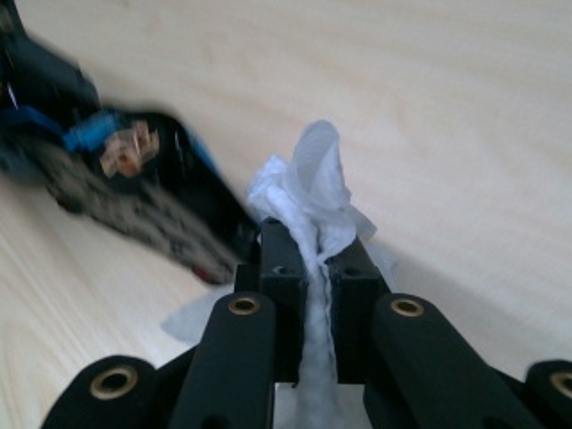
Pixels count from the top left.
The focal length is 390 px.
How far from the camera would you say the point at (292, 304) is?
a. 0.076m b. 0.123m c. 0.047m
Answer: a
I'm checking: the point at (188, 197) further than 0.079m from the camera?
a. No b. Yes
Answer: b
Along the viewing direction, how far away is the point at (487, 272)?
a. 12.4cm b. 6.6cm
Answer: a
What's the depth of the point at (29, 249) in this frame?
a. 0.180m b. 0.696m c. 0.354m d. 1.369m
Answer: a
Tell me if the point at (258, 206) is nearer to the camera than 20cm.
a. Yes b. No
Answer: a
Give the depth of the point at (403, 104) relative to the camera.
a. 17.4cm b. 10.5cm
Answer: a
